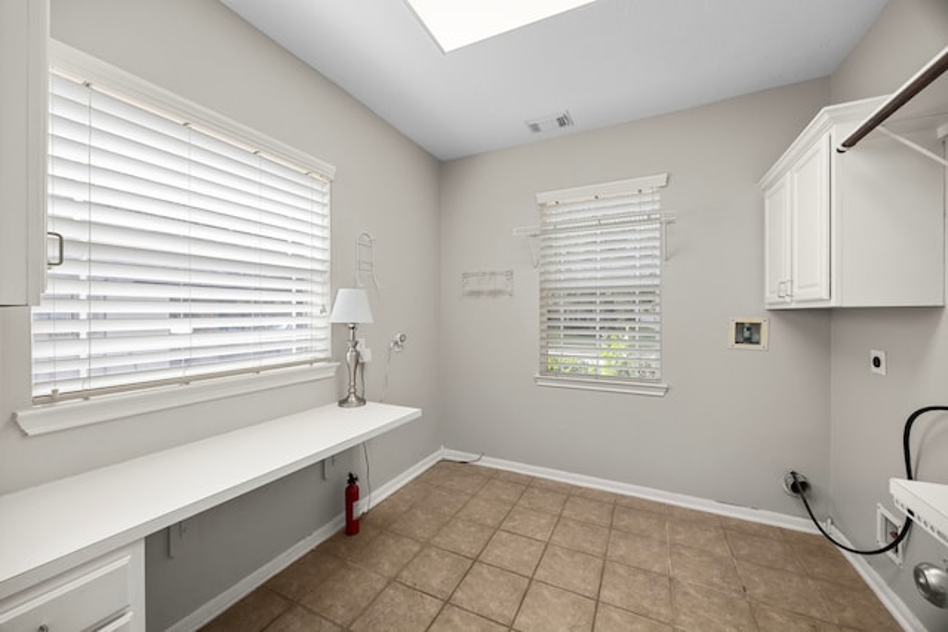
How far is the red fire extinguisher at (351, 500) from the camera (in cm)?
216.0
